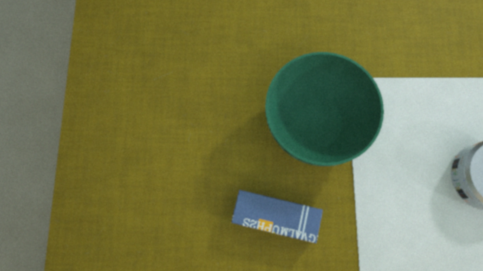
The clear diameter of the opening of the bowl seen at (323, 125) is 12.6 cm.
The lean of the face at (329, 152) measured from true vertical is 38°.
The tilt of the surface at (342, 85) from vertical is 30°.
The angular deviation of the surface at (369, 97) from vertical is 12°.
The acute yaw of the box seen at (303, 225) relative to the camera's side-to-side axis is 14°.
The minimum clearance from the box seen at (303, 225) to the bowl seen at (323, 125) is 4.9 cm.
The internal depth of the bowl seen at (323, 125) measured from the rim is 6.0 cm.
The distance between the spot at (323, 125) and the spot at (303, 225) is 13.0 cm.
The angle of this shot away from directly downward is 13°.
